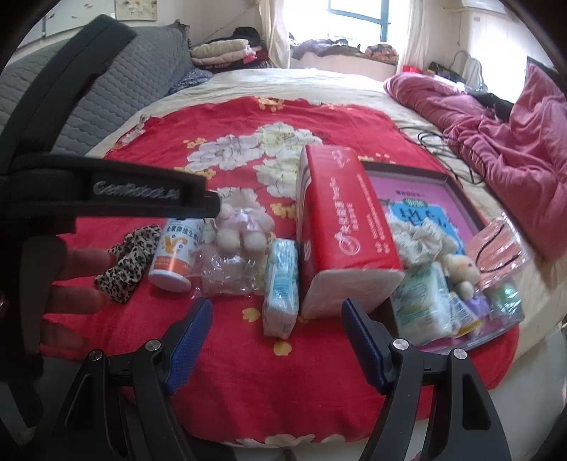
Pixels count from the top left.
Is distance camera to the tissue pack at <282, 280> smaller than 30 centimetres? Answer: Yes
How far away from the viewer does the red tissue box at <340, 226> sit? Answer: 16.4 centimetres
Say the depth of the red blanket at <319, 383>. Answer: 15.6 centimetres
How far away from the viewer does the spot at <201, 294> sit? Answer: 21.2 centimetres
